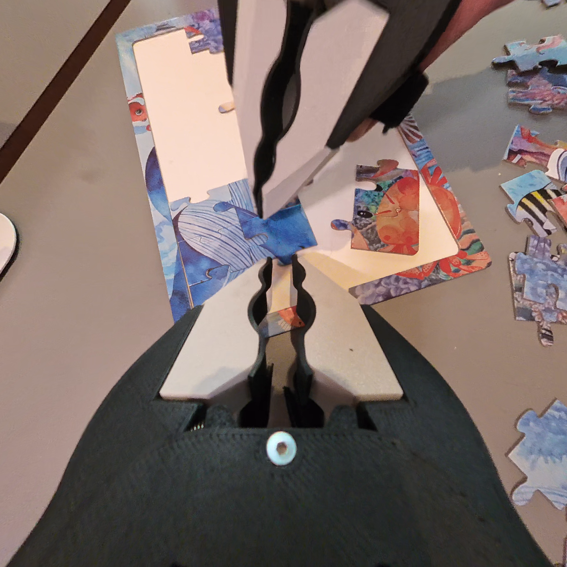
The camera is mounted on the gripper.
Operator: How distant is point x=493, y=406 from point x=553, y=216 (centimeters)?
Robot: 14.2 cm
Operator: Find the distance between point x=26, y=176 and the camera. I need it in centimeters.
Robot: 18.8 cm
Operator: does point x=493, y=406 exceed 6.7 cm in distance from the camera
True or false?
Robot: true
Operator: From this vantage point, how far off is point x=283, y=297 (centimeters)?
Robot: 16.2 cm
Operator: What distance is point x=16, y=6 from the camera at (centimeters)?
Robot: 23.1 cm
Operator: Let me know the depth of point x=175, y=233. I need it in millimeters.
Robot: 174 mm
